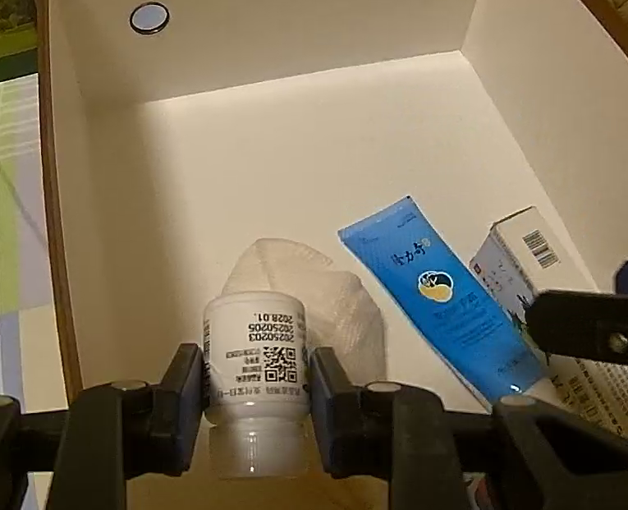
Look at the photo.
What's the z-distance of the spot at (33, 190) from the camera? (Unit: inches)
11.8 inches
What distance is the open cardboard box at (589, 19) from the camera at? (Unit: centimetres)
25.7 centimetres
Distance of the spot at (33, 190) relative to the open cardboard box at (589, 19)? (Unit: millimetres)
296 millimetres
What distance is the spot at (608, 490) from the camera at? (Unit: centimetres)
6.7 centimetres
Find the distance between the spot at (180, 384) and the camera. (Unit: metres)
0.123 metres
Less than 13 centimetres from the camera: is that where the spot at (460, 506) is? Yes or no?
Yes
